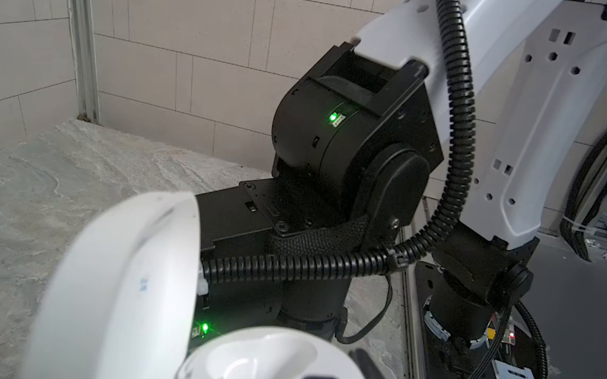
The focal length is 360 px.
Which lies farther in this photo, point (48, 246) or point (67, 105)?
point (67, 105)

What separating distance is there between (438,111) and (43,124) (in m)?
0.81

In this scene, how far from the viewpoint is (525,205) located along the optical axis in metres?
0.35

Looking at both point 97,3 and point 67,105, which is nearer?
point 97,3

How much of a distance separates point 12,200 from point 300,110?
0.53m

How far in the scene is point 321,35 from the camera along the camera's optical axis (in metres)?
0.65

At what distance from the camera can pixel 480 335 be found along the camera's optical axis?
17.24 inches

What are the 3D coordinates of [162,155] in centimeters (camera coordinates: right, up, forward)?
(-28.6, 6.4, 68.5)

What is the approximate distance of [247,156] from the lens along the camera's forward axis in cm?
79.0

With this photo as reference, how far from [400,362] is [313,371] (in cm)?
37.9

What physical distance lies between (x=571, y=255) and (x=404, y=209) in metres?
0.63

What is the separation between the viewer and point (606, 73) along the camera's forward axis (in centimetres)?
28.7

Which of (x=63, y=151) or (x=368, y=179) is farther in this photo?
(x=63, y=151)

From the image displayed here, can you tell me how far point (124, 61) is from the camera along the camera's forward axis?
0.74 metres

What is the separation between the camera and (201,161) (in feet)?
2.27

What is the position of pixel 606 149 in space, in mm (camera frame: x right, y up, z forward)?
(491, 64, 627)

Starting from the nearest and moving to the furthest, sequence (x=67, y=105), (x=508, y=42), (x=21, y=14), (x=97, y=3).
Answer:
(x=508, y=42), (x=21, y=14), (x=97, y=3), (x=67, y=105)

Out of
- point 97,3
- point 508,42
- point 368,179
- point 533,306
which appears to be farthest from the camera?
point 97,3

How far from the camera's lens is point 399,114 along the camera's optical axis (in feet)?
0.54

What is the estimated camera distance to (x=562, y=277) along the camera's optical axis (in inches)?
23.71

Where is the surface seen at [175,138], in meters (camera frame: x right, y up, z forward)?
(-0.306, 0.112, 0.803)

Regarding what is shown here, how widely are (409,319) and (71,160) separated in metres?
0.61

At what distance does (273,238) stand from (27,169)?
0.60m
